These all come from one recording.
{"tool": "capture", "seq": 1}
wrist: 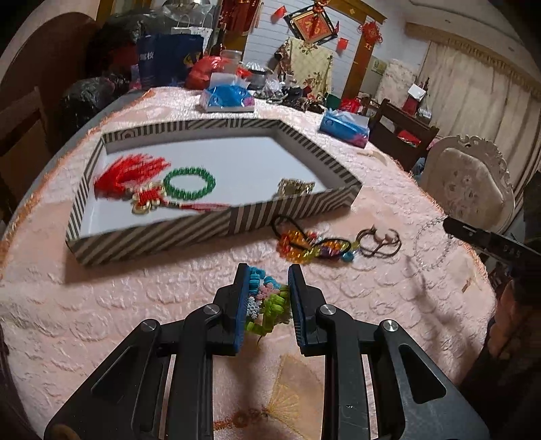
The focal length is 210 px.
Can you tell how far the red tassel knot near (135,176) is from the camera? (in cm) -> Estimated at 22.3 cm.
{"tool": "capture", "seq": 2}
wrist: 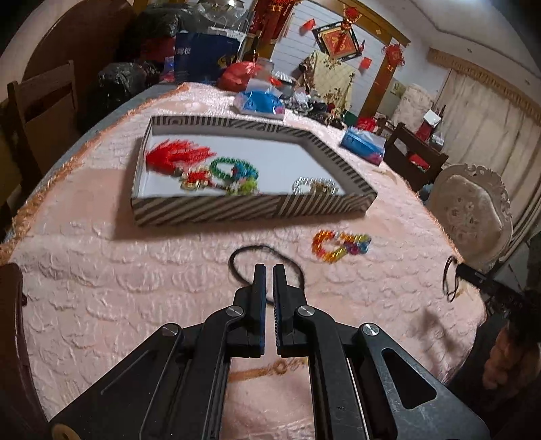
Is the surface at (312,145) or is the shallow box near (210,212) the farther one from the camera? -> My answer is the surface at (312,145).
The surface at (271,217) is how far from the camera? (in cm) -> I'd say 23.8 cm.
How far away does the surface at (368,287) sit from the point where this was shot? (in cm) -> I'd estimate 20.3 cm.
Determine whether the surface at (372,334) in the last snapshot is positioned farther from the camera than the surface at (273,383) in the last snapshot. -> no
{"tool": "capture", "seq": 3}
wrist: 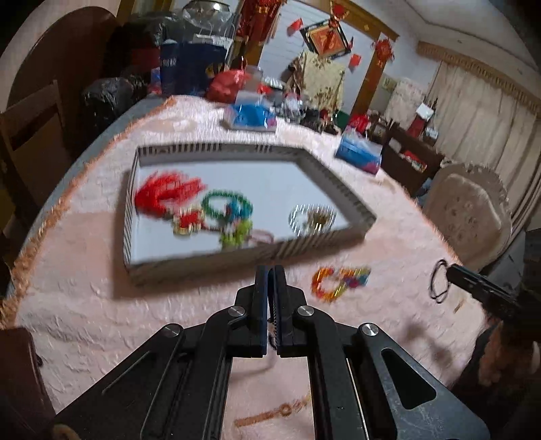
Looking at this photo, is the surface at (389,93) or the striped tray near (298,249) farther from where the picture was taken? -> The surface at (389,93) is the more distant one.
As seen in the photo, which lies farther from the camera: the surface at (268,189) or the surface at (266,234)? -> The surface at (268,189), I'd say.
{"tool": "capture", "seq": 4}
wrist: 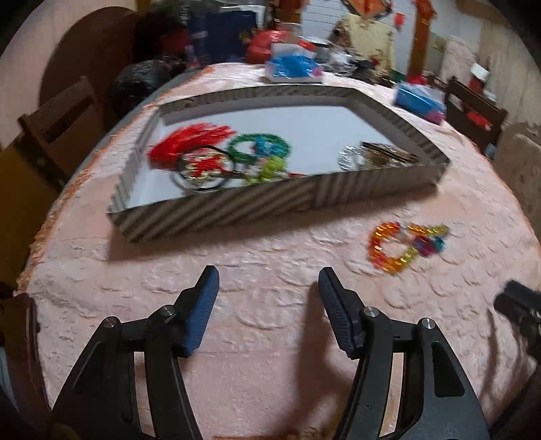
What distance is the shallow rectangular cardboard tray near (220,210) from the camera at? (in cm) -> That's 13.6 cm.
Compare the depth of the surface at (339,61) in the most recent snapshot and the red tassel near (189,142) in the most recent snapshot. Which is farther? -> The surface at (339,61) in the most recent snapshot, I'd say.
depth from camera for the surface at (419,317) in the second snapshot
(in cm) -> It's about 18.6 cm away.
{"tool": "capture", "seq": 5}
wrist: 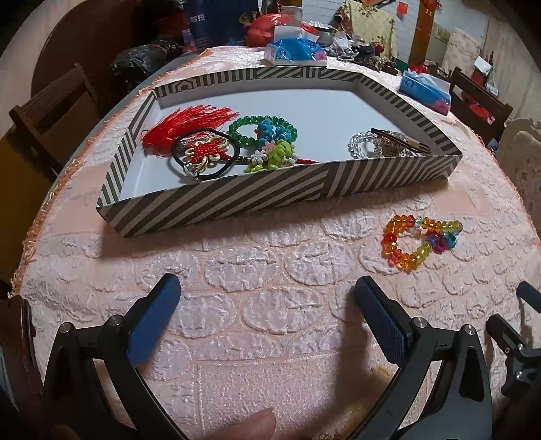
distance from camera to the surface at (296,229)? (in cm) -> The surface at (296,229) sits about 13.4 cm away.
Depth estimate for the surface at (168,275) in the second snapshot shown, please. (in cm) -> Roughly 15.2 cm.
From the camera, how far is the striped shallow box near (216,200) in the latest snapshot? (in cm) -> Estimated at 11.8 cm.
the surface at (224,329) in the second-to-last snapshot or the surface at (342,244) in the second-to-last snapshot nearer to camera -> Going with the surface at (224,329) in the second-to-last snapshot.
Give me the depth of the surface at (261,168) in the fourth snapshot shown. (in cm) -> Estimated at 16.8 cm.
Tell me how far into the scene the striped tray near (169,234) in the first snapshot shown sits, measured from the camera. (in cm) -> Approximately 15.5 cm.
